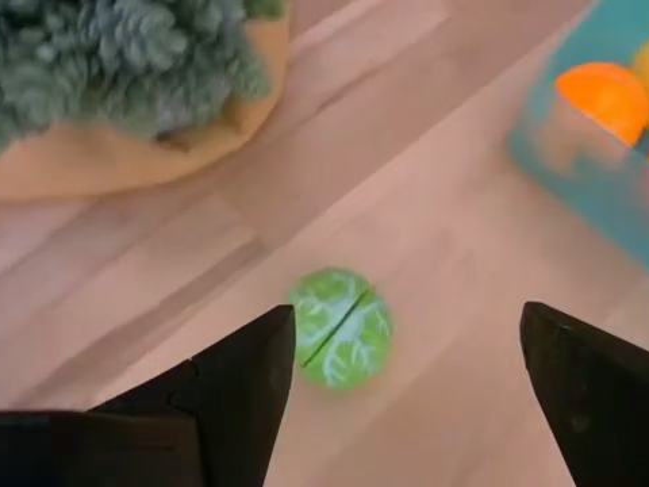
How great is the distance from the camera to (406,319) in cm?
20.4

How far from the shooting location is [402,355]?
19.9 centimetres

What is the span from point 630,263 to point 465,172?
0.335ft

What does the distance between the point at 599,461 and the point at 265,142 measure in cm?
19.2

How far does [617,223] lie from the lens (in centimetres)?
21.9

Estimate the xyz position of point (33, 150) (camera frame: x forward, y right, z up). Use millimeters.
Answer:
(201, -127, 41)

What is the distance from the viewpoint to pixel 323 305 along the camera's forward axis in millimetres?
177

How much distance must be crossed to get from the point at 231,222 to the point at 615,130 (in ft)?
0.61

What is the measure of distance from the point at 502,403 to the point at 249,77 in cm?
17.8

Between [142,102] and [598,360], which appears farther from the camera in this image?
[142,102]

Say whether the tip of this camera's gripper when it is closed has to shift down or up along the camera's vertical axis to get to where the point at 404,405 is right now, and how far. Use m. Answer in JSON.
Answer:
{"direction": "down", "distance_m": 0.052}

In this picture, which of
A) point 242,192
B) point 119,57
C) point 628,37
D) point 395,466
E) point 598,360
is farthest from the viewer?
point 628,37

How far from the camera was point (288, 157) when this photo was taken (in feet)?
0.73

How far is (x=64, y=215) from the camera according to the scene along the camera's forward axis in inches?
8.07

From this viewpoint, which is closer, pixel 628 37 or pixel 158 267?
pixel 158 267

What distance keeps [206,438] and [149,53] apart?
10.9 centimetres

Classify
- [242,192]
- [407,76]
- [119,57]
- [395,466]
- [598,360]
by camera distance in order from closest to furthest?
1. [598,360]
2. [119,57]
3. [395,466]
4. [242,192]
5. [407,76]

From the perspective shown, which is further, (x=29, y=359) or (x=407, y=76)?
(x=407, y=76)

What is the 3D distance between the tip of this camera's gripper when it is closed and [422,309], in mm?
102

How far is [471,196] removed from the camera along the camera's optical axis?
228 mm

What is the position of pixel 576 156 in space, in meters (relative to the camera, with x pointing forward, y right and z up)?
(0.202, 0.122, 0.042)

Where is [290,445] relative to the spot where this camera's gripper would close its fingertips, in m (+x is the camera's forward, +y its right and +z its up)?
(0.076, -0.033, -0.065)

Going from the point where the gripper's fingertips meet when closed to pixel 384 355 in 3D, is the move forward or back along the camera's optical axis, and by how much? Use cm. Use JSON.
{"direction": "forward", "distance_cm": 6.9}

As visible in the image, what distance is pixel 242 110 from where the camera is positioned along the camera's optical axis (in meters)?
0.21

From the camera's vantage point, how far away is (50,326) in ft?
0.63

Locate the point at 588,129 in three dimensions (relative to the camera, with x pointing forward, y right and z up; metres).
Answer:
(0.185, 0.117, 0.051)

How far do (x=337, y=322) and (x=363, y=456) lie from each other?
62 mm
